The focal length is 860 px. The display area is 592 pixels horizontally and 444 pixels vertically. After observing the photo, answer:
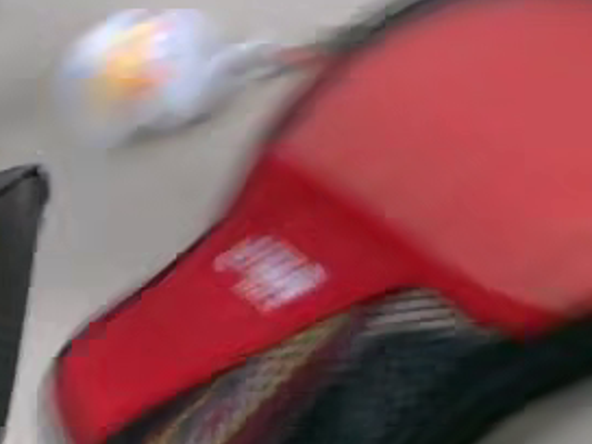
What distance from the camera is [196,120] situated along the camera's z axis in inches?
14.04

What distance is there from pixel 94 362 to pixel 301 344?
68 millimetres

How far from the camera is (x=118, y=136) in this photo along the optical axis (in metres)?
0.361

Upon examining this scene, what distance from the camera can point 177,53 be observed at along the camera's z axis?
344mm

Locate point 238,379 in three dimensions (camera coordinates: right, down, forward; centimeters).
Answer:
(-1.7, 4.6, 25.9)

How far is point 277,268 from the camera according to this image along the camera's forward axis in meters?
0.282

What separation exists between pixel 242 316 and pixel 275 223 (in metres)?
0.037

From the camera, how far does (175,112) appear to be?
0.352 m

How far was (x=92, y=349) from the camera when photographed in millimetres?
282

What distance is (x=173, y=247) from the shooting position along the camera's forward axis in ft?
1.039

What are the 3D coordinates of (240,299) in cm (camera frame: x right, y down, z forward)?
(-1.8, 2.4, 27.8)

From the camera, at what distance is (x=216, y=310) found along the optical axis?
27.7cm

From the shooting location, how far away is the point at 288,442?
24.5 centimetres

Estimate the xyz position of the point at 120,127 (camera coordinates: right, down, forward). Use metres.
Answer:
(-0.075, -0.041, 0.364)

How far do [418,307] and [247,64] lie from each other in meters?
0.155
